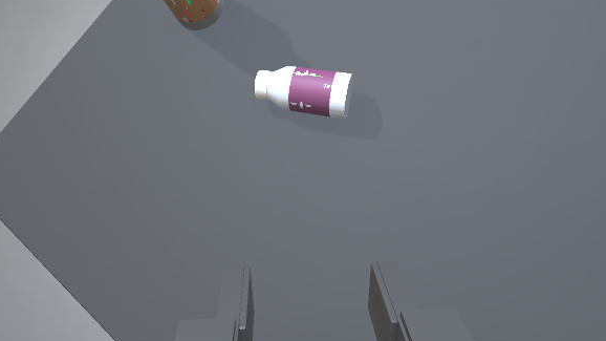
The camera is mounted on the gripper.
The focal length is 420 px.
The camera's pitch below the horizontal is 73 deg.
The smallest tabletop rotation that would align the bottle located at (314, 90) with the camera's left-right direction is 13 deg.
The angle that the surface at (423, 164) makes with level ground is 0 deg.
